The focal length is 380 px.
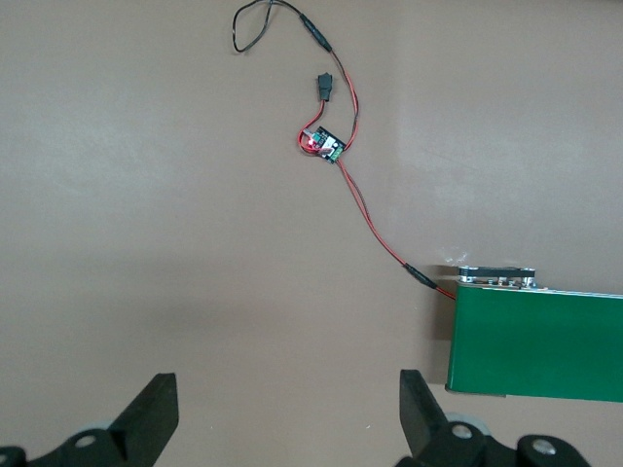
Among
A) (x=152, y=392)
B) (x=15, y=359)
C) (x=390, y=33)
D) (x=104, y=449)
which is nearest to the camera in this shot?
(x=104, y=449)

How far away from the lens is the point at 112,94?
56.5 centimetres

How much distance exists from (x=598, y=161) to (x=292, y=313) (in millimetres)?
520

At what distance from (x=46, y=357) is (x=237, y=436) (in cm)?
33.1

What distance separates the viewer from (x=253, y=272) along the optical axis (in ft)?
1.92

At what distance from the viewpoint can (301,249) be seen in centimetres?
58.2

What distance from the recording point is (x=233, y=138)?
568 mm

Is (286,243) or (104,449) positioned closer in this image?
(104,449)

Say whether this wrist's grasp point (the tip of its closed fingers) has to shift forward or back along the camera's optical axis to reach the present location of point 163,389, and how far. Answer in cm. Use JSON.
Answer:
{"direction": "back", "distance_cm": 2.8}

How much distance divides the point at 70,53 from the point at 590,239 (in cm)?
83.9

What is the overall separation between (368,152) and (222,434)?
0.51 metres

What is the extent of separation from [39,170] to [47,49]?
0.595 ft

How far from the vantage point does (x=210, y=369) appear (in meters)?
0.60

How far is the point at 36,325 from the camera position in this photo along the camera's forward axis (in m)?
0.59

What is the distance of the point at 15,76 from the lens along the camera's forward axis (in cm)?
56.3

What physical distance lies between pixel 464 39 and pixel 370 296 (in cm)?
40.9

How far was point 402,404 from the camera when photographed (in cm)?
14.4

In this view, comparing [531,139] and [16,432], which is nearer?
[531,139]

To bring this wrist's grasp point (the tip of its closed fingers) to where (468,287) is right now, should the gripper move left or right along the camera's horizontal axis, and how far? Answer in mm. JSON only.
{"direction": "right", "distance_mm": 222}

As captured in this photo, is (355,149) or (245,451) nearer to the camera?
(355,149)

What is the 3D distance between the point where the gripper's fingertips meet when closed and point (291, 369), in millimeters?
457

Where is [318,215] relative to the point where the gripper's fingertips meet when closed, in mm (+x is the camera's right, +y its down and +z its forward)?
(17, -96, 413)

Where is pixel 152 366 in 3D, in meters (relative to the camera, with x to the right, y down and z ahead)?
(-0.259, 0.205, 0.598)

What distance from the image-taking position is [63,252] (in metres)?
0.58

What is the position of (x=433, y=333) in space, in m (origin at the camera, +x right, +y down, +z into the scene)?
(0.187, 0.150, 0.590)

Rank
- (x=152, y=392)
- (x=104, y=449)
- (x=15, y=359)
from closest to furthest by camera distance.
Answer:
1. (x=104, y=449)
2. (x=152, y=392)
3. (x=15, y=359)

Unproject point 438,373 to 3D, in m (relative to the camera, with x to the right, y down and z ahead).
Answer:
(0.197, 0.215, 0.595)
